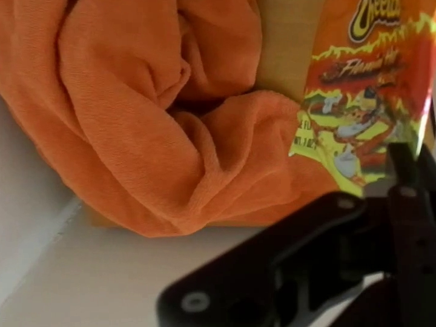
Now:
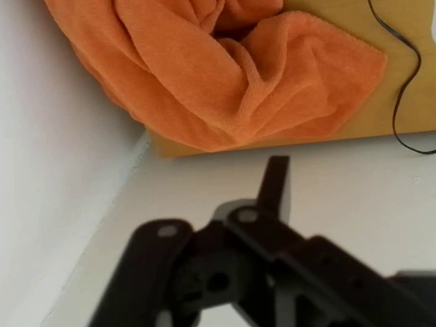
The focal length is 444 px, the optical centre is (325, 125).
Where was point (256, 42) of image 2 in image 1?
[220, 120]
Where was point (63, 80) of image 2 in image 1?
out of view
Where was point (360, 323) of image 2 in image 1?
on the gripper
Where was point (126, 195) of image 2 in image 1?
[43, 269]
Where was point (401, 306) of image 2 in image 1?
on the gripper
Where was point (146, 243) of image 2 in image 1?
on the gripper
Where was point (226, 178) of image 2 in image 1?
[165, 258]
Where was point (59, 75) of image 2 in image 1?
out of view
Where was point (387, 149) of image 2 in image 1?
hidden
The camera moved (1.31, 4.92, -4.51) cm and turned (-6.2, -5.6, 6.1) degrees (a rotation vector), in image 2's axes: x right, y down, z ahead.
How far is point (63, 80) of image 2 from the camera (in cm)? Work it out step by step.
Same point in image 1: out of view, so can't triangulate
Estimated depth ≈ 56.8 cm
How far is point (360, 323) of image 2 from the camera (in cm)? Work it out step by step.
Same point in image 1: it moves with the camera, so can't triangulate
Estimated depth ≈ 7.4 cm
